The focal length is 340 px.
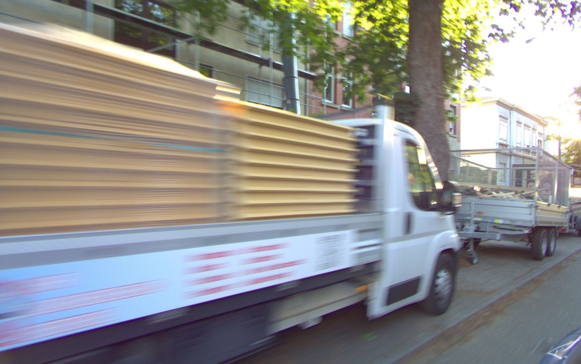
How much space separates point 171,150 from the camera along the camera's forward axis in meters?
1.70

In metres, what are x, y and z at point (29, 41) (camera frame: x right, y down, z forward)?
(-1.03, -0.53, 1.33)

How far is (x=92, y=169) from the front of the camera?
148cm

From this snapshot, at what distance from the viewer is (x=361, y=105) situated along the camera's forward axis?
10.4 feet

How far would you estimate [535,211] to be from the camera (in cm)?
629

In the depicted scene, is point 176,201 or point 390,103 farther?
point 390,103

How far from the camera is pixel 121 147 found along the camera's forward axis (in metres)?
1.55

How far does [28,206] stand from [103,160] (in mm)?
327

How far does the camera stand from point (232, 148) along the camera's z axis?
1.90 m

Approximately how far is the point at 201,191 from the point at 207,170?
0.13 m

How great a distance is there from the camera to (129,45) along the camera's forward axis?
1560mm

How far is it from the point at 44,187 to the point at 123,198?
323 millimetres

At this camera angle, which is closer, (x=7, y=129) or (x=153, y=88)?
(x=7, y=129)

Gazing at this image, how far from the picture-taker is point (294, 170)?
92.1 inches

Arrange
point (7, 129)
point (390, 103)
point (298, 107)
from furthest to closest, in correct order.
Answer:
point (390, 103) → point (298, 107) → point (7, 129)

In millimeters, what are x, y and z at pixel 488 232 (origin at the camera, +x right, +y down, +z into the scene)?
(4055, 993, 6955)

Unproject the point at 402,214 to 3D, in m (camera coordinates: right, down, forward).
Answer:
(1.07, 0.30, 3.24)

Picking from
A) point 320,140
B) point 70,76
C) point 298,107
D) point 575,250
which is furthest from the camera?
point 575,250

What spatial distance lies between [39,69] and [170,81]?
0.52 m

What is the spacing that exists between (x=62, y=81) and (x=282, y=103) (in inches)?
46.8

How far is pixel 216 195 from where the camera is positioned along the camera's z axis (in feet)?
6.02

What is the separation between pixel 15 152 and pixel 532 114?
1857 inches

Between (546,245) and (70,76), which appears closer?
(70,76)
